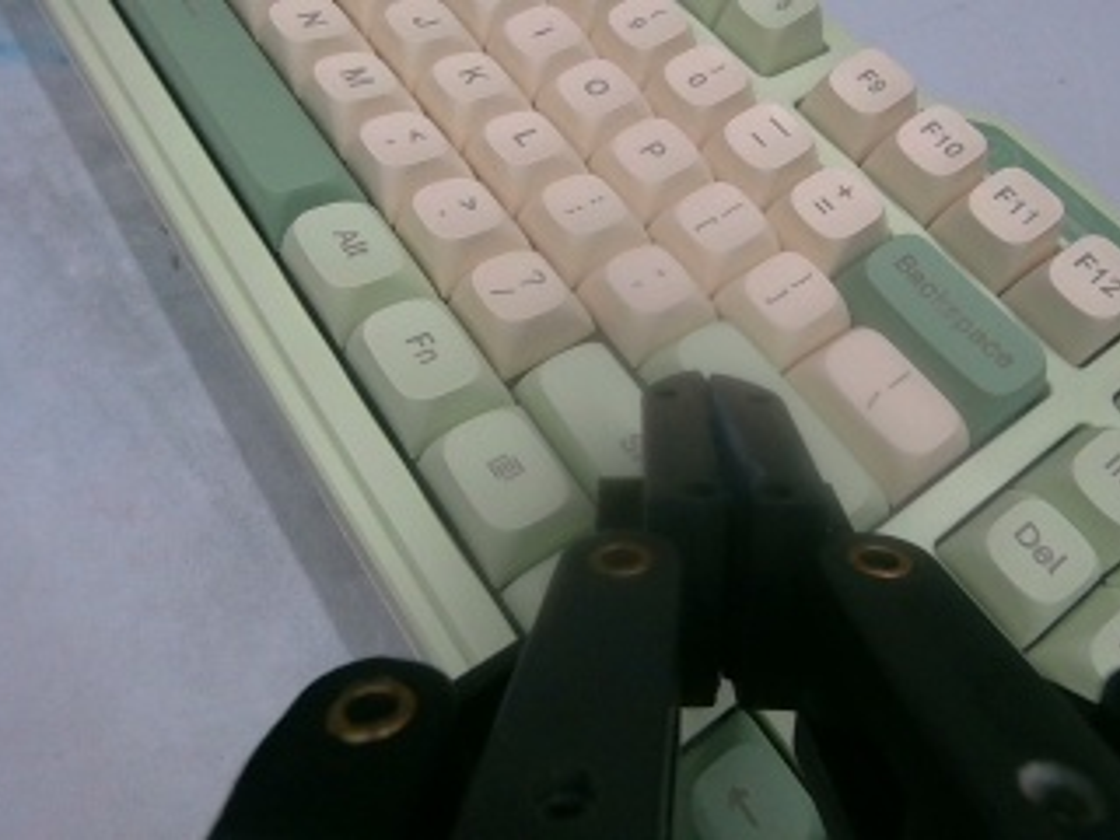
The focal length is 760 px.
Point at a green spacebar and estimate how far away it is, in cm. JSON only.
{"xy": [281, 166], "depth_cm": 12.8}
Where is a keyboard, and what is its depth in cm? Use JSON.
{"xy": [523, 204], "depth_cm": 13.3}
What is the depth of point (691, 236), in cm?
13.1
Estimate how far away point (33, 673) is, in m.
0.109
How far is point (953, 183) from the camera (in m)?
0.139
